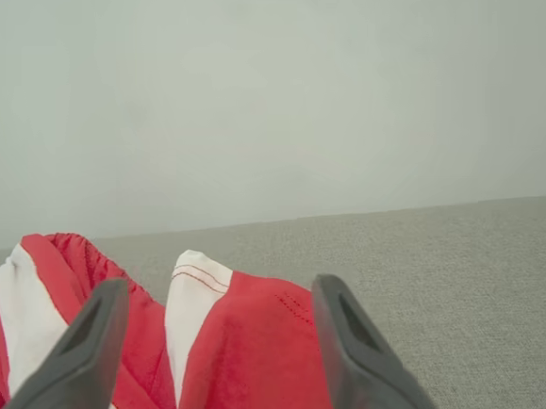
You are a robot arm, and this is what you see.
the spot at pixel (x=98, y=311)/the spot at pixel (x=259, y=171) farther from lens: the spot at pixel (x=259, y=171)
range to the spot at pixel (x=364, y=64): 56 centimetres
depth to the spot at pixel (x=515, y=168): 60 centimetres
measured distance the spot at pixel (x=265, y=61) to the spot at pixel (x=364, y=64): 11 centimetres
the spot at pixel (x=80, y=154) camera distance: 61 centimetres
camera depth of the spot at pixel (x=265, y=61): 56 centimetres
